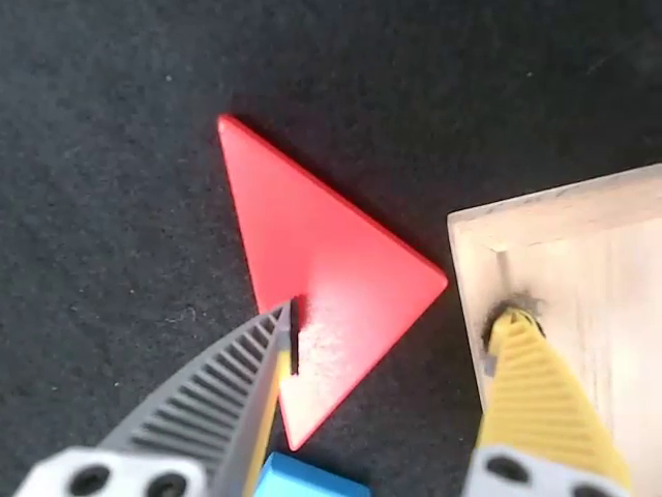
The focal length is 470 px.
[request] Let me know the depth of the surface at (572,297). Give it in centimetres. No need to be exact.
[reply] 12
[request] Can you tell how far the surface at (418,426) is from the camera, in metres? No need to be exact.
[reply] 0.14
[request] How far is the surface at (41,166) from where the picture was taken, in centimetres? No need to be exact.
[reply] 12
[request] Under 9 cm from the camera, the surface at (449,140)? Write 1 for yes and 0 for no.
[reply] 0
